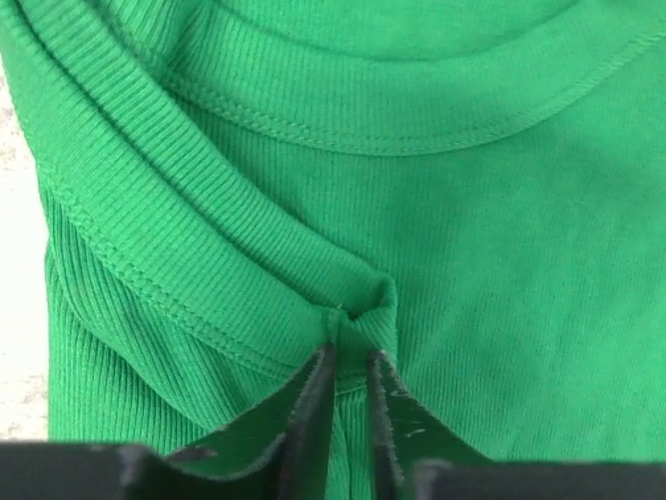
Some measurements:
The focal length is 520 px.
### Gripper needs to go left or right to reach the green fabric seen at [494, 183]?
Right.

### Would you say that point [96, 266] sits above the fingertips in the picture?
Yes.

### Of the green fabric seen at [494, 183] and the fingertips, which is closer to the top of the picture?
The green fabric seen at [494, 183].

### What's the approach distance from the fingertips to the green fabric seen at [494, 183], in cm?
4.2 centimetres.

